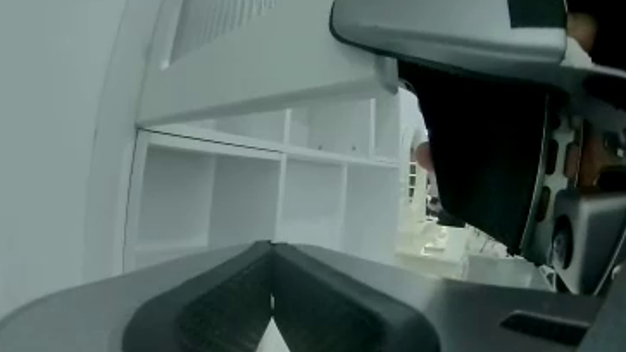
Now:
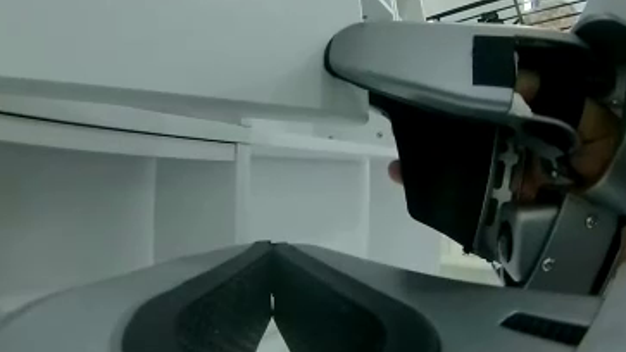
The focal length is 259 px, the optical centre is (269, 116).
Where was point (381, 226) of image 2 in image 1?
[354, 215]
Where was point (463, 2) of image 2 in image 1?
hidden
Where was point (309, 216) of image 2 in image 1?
[302, 201]
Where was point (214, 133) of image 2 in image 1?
[274, 148]
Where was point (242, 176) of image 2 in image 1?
[283, 167]
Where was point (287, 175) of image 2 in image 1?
[289, 171]
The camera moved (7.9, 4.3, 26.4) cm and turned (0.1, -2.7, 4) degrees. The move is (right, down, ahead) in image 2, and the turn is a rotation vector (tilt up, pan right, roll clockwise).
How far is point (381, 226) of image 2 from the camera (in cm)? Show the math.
In image 1: (354, 215)
Lens distortion: too large to triangulate
Estimated depth ≈ 76.5 cm
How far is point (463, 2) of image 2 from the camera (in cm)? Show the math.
In image 1: hidden, so can't triangulate
Estimated depth ≈ 376.1 cm
